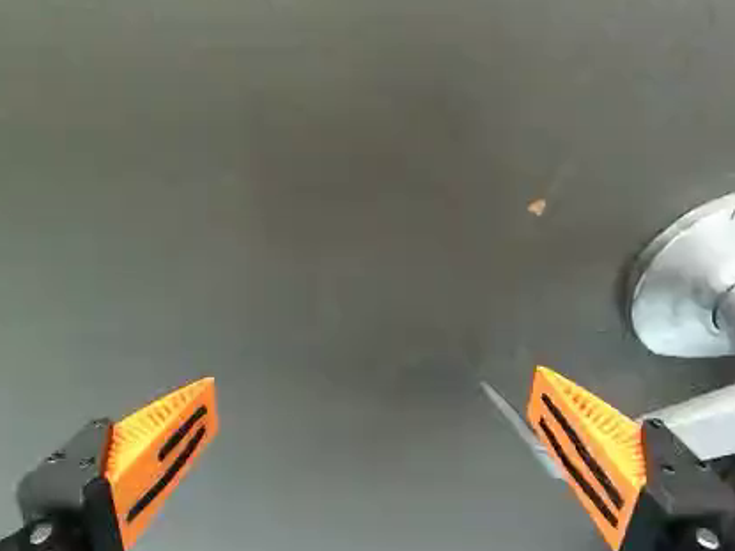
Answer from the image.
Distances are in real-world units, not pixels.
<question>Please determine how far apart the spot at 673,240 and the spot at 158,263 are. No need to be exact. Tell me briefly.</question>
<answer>roughly 237mm</answer>
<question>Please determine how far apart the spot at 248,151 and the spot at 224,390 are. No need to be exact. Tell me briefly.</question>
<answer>roughly 144mm</answer>
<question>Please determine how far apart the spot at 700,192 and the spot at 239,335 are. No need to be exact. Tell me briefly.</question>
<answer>roughly 224mm</answer>
